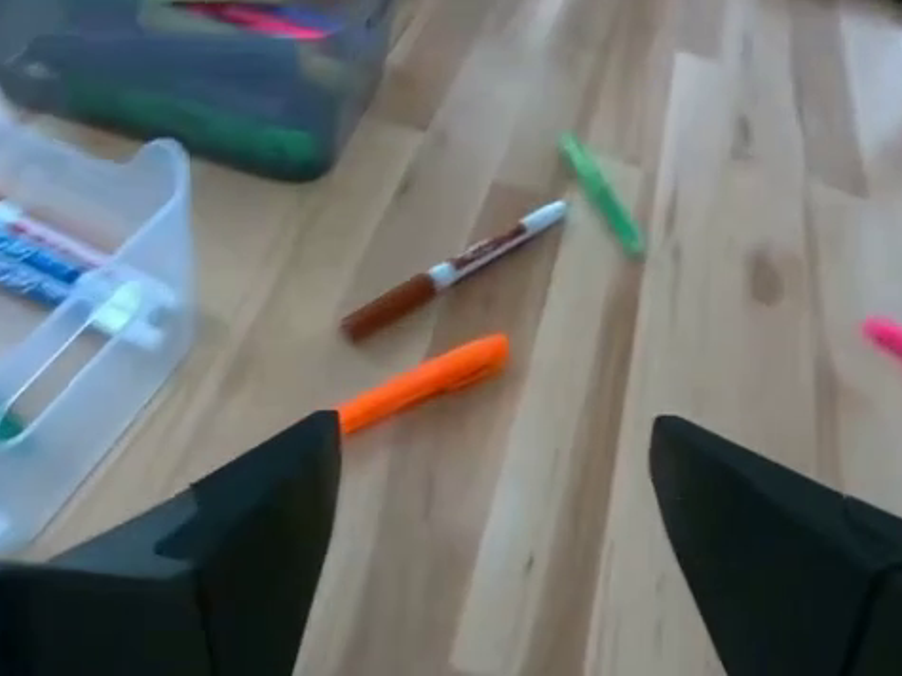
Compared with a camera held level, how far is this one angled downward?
55 deg
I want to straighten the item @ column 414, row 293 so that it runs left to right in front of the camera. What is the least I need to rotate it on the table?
41 deg
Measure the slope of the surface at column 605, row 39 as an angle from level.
0 deg
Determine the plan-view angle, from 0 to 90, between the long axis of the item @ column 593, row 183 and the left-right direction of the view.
72 deg
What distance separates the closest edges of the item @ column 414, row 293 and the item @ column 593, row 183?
2.4 cm
